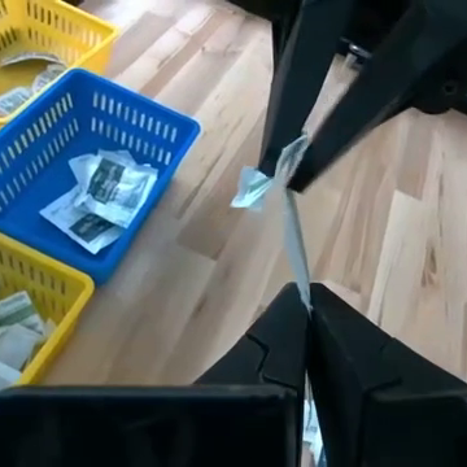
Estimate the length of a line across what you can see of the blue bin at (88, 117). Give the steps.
Physical size ≈ 11.4 cm
Edges: (3, 128), (153, 206)
Size in the image = √((153 − 3)² + (206 − 128)²) = 169 px
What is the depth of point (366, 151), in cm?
46.9
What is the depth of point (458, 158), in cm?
50.9
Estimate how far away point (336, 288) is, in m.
0.36
